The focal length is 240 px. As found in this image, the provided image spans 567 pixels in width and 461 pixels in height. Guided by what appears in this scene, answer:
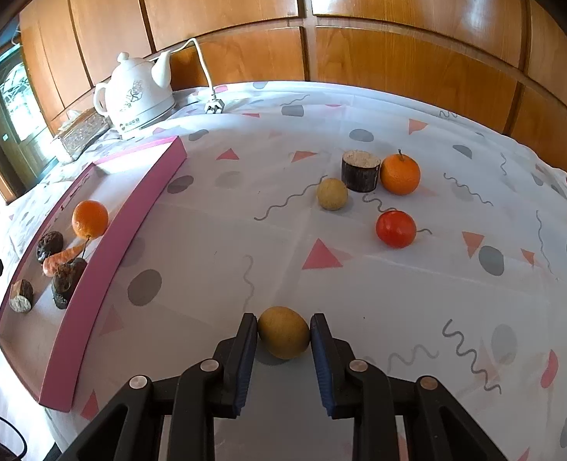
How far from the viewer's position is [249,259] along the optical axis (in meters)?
0.163

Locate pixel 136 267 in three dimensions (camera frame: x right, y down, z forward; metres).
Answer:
(-0.119, 0.027, 0.164)

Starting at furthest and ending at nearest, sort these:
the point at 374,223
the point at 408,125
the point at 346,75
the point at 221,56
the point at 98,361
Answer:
1. the point at 221,56
2. the point at 346,75
3. the point at 408,125
4. the point at 374,223
5. the point at 98,361

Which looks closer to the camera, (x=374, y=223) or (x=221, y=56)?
(x=374, y=223)

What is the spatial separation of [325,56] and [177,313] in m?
0.437

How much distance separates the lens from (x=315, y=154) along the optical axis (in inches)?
9.89

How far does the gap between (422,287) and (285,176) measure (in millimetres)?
154

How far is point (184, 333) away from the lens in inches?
5.04

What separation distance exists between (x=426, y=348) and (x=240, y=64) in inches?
20.73

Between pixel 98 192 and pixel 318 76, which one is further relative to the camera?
pixel 318 76

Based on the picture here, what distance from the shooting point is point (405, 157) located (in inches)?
7.39

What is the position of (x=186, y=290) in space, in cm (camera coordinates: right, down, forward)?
(-6.6, 3.9, 14.9)

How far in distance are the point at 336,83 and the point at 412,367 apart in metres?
0.435

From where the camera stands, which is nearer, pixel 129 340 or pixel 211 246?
pixel 129 340

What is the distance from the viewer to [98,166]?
284 mm

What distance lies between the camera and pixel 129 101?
1.145ft

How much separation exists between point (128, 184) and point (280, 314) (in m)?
0.259

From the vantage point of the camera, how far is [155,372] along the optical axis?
11.0cm

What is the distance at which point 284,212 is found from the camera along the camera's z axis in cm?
19.2

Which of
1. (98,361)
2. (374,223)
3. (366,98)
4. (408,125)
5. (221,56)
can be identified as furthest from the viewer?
(221,56)

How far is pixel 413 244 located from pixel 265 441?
0.165 meters

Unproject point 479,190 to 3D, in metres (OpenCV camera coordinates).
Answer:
(0.223, -0.053, 0.203)

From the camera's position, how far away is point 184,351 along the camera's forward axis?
12.0 cm
